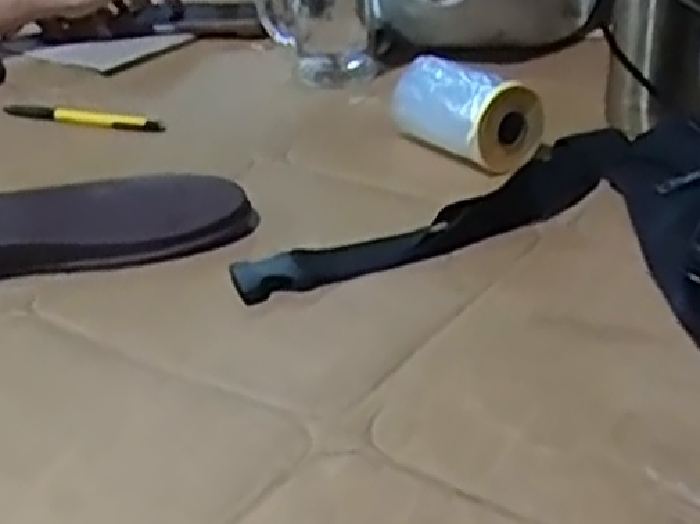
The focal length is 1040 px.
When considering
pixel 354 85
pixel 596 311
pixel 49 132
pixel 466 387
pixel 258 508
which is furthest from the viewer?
pixel 354 85

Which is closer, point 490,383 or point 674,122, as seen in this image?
point 490,383

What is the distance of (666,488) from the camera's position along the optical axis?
460 mm

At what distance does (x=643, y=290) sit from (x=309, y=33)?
0.416 meters

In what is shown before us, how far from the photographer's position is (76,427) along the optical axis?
0.529 m

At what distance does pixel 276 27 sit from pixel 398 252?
0.381m

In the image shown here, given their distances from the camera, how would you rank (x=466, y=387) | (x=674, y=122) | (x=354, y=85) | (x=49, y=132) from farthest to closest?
(x=354, y=85), (x=49, y=132), (x=674, y=122), (x=466, y=387)

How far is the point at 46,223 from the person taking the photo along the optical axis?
671mm

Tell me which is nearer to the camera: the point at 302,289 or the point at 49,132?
the point at 302,289

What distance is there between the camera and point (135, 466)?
1.640ft

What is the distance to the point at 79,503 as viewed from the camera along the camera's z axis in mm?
476

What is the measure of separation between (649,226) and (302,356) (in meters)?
0.236

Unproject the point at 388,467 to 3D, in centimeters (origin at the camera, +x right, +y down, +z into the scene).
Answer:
(1.8, 9.4, 47.8)

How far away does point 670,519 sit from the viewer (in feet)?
1.462

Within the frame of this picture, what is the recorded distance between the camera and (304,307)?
0.598 metres

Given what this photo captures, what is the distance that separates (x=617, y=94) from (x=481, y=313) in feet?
1.030

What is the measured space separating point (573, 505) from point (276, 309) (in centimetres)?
21.7

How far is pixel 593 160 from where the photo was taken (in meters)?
0.721

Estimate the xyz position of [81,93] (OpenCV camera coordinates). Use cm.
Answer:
(-22.9, -14.4, 91.4)

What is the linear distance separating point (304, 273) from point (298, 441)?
0.144 metres

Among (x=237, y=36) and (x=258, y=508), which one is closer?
(x=258, y=508)

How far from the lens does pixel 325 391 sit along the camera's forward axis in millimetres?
525

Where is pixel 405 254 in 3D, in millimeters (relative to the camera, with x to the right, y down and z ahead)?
(35, -5, 656)
